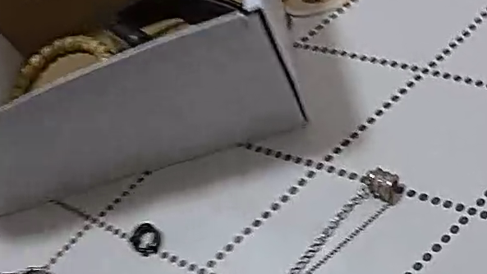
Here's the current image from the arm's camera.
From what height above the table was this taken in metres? 0.18
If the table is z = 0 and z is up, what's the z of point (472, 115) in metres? 0.00
